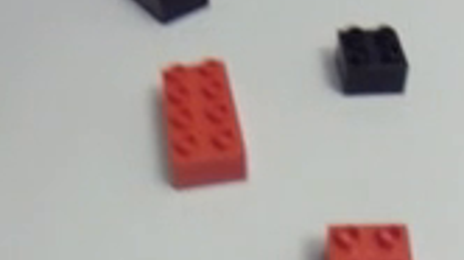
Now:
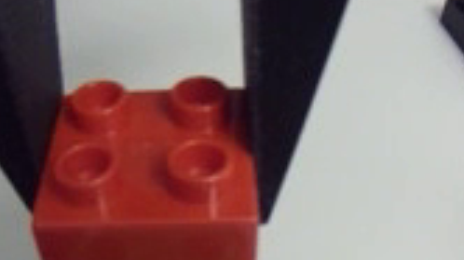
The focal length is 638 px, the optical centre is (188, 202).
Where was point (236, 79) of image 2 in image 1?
out of view
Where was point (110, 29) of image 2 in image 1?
out of view
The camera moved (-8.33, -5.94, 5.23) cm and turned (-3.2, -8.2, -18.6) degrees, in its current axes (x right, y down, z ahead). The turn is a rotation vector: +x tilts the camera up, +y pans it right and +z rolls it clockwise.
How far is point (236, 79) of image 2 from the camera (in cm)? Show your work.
In image 1: out of view, so can't triangulate
Estimated depth ≈ 30.3 cm
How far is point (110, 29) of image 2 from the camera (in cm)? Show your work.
In image 1: out of view, so can't triangulate
Estimated depth ≈ 32.8 cm
